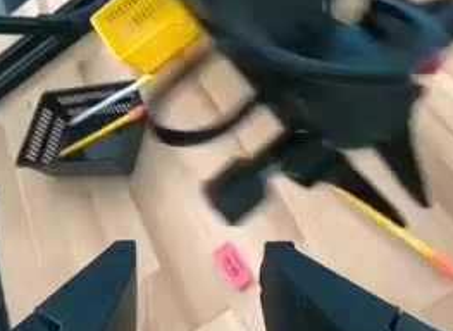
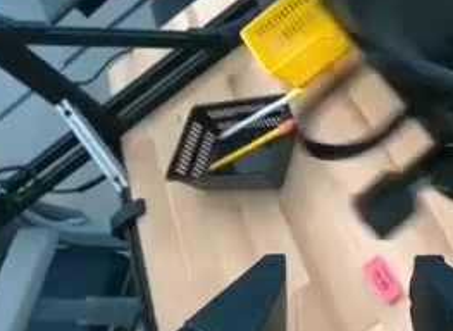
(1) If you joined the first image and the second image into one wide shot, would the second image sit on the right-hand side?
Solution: no
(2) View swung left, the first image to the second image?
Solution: yes
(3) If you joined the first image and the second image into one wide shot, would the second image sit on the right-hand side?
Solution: no
